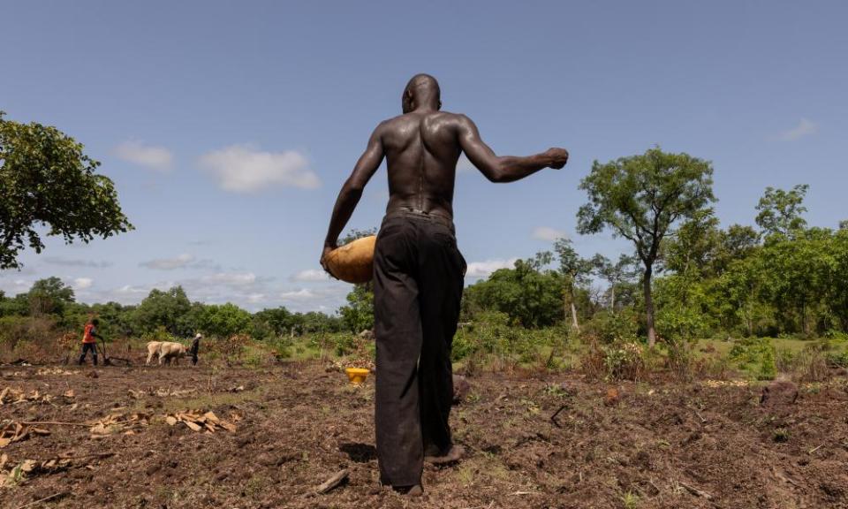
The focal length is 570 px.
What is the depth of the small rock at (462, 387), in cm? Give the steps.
Edges: (458, 374), (458, 404)
Real size ≈ 34.3 cm
Apparent size = 404 − 374 = 30 px
Distance from the camera = focal length × real size ÷ apparent size = 570 × 34.3 ÷ 30 = 651.7 cm
